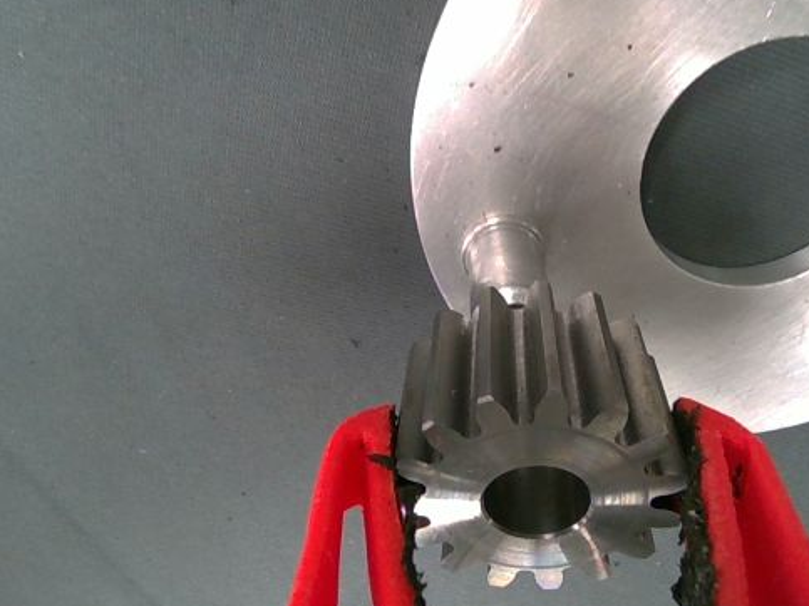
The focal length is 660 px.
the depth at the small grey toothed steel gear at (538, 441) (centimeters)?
8.2 centimeters or so.

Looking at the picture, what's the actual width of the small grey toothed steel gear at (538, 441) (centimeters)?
Roughly 3.6 centimeters.

